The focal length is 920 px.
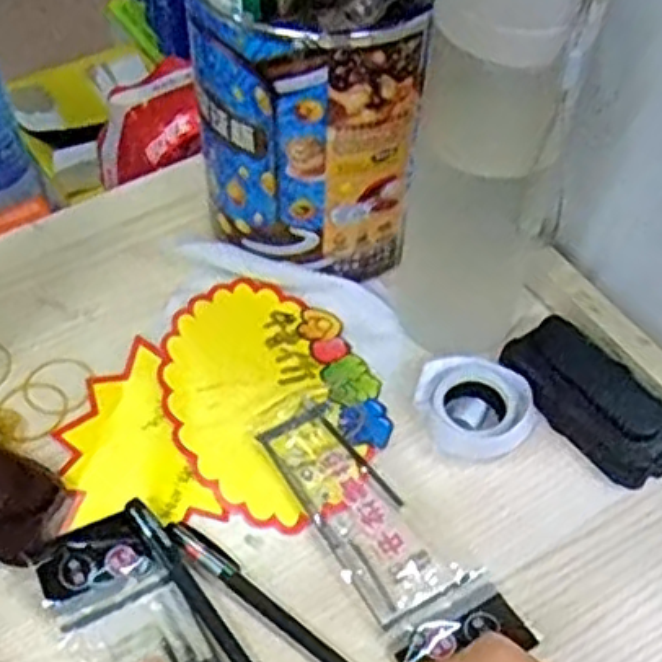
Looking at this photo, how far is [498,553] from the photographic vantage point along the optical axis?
1.549ft

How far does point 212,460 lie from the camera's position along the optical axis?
0.50 meters

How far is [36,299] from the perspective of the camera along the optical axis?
562mm

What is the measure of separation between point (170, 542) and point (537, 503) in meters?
0.20

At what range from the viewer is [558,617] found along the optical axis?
0.45 metres

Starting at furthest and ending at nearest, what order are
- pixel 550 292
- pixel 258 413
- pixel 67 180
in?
pixel 67 180
pixel 550 292
pixel 258 413

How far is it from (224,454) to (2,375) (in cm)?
14.0

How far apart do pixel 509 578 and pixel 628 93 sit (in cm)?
28.6

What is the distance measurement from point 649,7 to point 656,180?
11.6 cm

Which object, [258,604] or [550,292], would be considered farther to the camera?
[550,292]

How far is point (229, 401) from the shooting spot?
0.52 m

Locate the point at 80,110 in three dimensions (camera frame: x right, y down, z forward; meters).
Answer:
(-0.300, -0.264, 1.119)

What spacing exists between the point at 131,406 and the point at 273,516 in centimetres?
10.5

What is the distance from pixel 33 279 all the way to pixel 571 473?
0.34 meters

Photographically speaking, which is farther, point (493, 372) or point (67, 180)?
point (67, 180)

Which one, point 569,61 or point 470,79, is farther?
point 470,79

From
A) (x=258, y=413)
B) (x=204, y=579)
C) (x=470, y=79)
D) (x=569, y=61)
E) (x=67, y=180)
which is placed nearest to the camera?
(x=569, y=61)

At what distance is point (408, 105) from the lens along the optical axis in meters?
0.47

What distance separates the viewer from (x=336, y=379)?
1.728 feet

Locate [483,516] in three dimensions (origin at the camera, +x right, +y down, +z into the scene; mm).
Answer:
(81, 99, 486)

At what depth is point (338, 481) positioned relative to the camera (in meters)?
0.49

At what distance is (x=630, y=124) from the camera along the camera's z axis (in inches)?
21.85

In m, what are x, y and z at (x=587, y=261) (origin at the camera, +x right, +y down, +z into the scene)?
(0.174, -0.047, 0.627)
